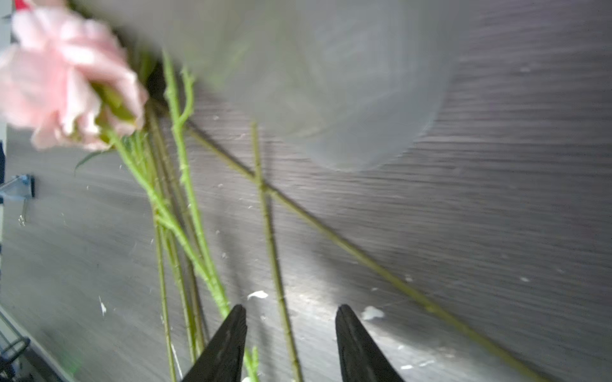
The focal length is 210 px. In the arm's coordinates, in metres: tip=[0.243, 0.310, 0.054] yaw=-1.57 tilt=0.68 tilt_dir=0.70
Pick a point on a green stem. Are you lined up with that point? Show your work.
Green stem: at (268, 228)
Going straight down, the gripper lands at: (322, 282)
Error right in the picture ≈ -0.036 m
Error up in the picture ≈ 0.029 m
Picture right, in the arm's axes = (cos(yaw), sin(yaw)) = (cos(-1.57), sin(-1.57)) = (0.001, -1.000)
Picture up, in the arm's axes = (-sin(yaw), cos(yaw)) = (1.000, 0.001)
Move = error right × picture right + error up × picture up = -0.036 × (0.001, -1.000) + 0.029 × (1.000, 0.001) = (0.029, 0.036) m
Target = tip + move = (0.243, 0.310) + (0.029, 0.036) = (0.272, 0.346) m
Length of the move = √(0.029² + 0.036²) = 0.046 m
Lined up (within 0.02 m)? 0.046 ≥ 0.02, so no
